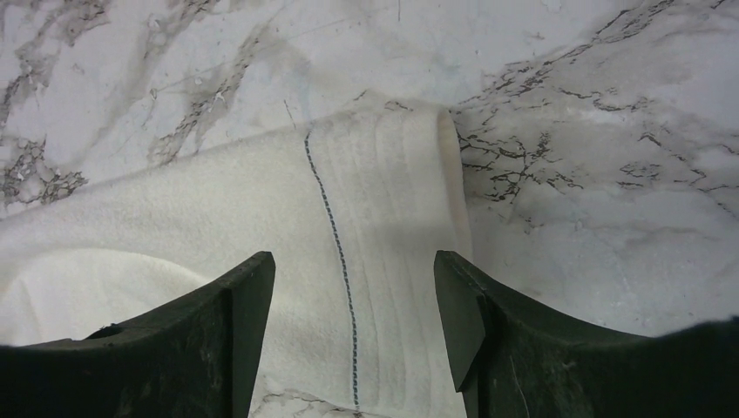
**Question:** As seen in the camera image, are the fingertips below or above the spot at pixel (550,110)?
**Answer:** Below.

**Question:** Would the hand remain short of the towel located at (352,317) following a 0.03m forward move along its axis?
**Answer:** No.

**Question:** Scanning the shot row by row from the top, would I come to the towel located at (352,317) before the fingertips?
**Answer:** No.

